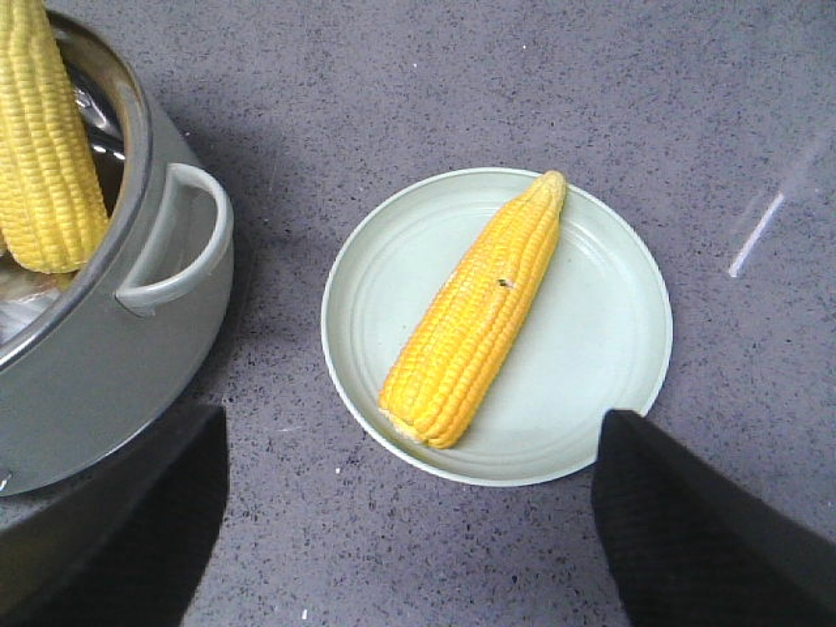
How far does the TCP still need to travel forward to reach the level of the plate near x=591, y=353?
Depth-wise, along the approach, the plate near x=591, y=353 lies in front of the fingers by 9.0 inches.
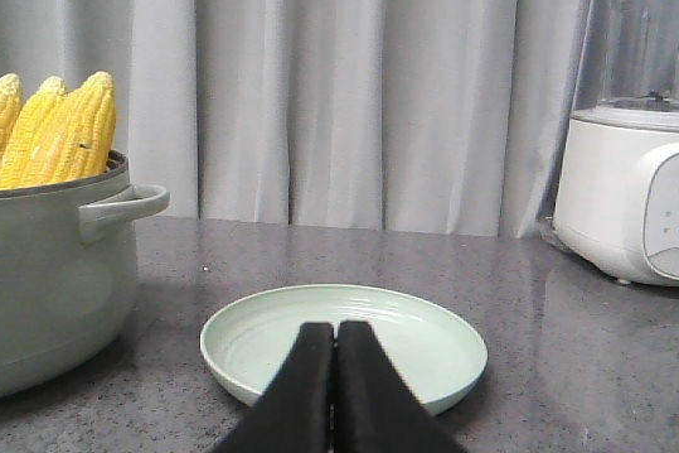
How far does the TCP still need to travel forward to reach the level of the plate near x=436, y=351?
Depth-wise, along the approach, the plate near x=436, y=351 lies in front of the fingers by 11.1 inches.
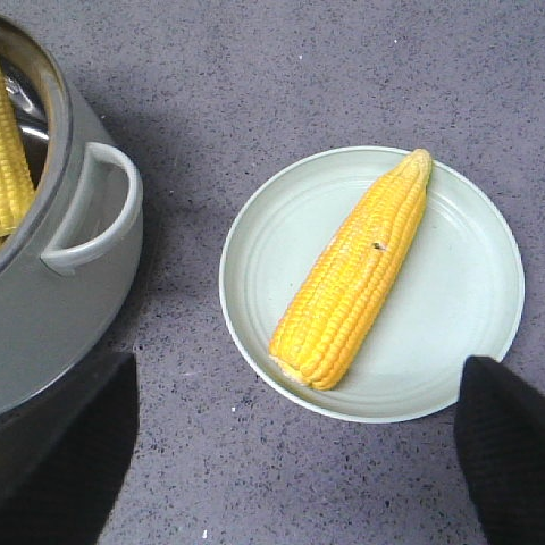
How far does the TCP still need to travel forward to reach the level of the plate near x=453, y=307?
Depth-wise, along the approach, the plate near x=453, y=307 lies in front of the fingers by 9.1 inches.
